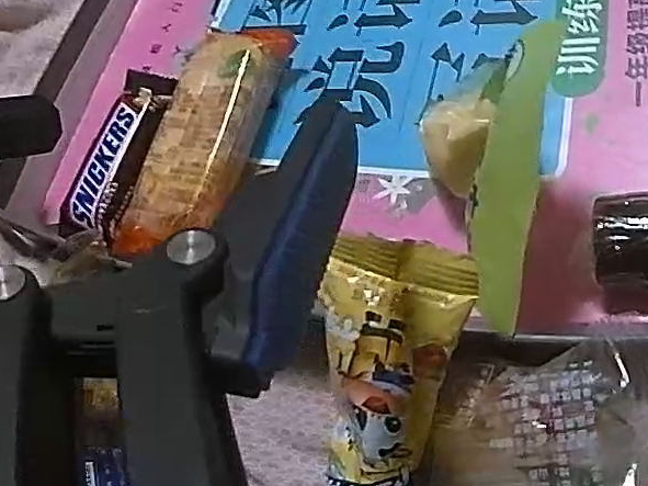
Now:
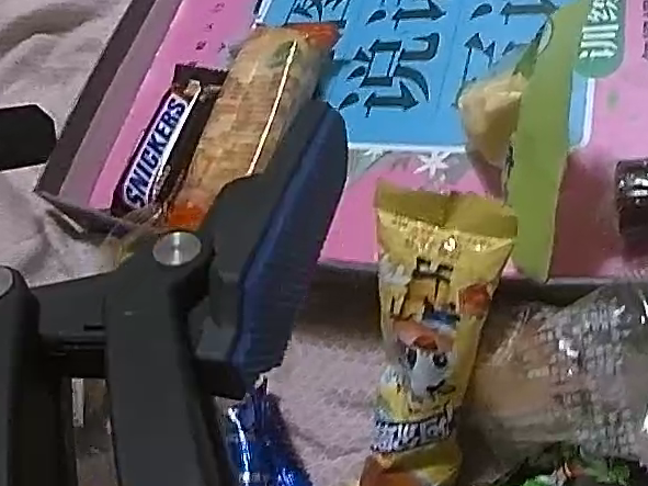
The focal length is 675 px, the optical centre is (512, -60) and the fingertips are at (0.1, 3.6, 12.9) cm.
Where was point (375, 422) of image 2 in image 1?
[327, 476]
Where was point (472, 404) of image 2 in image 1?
[430, 466]
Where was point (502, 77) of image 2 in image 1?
[470, 98]
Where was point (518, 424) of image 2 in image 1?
out of view
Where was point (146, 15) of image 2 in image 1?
[100, 15]
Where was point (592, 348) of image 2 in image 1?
[562, 420]
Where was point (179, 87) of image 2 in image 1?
[129, 95]
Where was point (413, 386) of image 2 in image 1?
[365, 448]
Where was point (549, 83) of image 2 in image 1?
[521, 107]
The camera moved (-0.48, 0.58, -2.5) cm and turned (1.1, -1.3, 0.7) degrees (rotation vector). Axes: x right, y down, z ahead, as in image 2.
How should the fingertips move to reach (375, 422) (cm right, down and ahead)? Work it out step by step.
Match in image 1: (327, 476)
Lens distortion: too large to triangulate
Depth by eye: about 15.1 cm
Right of the camera: about -3.8 cm
Down from the camera: about 13.5 cm
Offset = (right, down, depth) - fingertips = (-3.8, 13.5, 15.1) - (0.1, 3.6, 12.9) = (-3.9, 9.9, 2.2) cm
Is that point where the fingertips would close? no
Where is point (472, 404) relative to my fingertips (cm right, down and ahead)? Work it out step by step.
Match in image 1: (430, 466)
Lens distortion: too large to triangulate
Depth by eye: about 14.3 cm
Right of the camera: about -1.0 cm
Down from the camera: about 11.9 cm
Offset = (right, down, depth) - fingertips = (-1.0, 11.9, 14.3) - (0.1, 3.6, 12.9) = (-1.1, 8.3, 1.4) cm
Is that point where the fingertips would close? no
